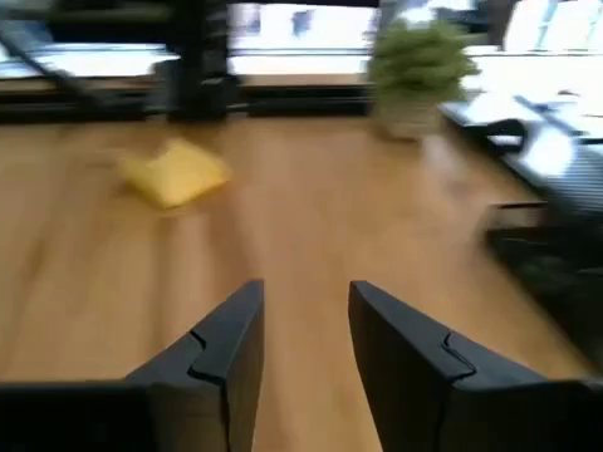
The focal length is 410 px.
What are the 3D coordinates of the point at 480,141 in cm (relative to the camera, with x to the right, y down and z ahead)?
(23.4, -11.1, 55.2)

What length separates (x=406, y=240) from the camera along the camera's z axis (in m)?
0.39

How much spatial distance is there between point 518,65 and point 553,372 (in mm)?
3615

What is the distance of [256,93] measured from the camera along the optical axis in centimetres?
59.1

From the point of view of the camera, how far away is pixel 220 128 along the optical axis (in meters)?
0.54

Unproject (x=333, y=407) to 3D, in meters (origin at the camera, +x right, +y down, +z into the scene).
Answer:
(0.019, 0.113, 0.254)

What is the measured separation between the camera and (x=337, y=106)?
0.60 metres

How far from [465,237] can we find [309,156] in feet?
0.67

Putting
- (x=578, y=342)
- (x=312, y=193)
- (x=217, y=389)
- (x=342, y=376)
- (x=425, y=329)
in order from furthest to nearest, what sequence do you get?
(x=312, y=193)
(x=578, y=342)
(x=342, y=376)
(x=425, y=329)
(x=217, y=389)

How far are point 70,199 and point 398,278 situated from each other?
323 mm

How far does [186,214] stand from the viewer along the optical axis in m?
0.39

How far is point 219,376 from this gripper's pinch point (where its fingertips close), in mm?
54

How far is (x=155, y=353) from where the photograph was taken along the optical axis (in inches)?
10.64

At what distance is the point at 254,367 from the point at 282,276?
255 millimetres

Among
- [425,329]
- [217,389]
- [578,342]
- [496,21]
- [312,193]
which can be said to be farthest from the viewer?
[496,21]

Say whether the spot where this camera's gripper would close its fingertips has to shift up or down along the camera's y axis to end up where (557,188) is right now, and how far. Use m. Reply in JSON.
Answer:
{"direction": "up", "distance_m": 0.052}

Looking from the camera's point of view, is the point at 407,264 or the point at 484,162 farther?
the point at 484,162

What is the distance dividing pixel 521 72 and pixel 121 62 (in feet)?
11.05

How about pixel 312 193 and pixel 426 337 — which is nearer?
pixel 426 337

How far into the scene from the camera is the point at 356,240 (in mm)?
385

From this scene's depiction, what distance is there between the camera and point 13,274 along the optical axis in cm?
31.0

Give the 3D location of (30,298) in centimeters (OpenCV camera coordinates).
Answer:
(-20.5, 5.5, 29.5)

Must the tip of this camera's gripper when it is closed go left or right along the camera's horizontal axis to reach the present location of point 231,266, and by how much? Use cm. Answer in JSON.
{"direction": "left", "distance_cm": 6.2}

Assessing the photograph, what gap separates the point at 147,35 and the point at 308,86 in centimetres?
36.1

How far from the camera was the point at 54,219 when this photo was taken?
368mm

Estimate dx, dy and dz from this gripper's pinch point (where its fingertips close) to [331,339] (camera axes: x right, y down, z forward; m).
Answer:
(0.017, 0.063, 0.185)

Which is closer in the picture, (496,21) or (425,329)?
(425,329)
